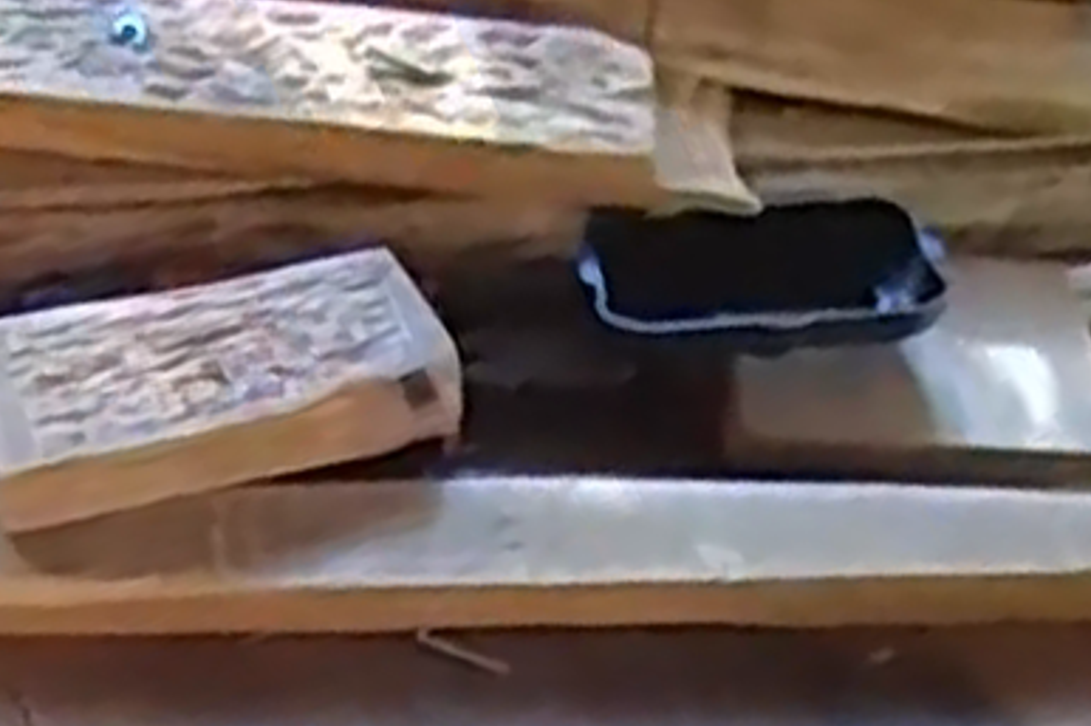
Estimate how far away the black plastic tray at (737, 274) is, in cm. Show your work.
Endpoints: (579, 288), (942, 267)
Real span ≈ 11.4 cm
Apparent span = sqrt((942 - 579)^2 + (288 - 267)^2) = 364 px
Focal length ≈ 1920 px
Distance from the camera = focal length * real span / apparent span = 1920 * 11.4 / 364 = 60.1 cm
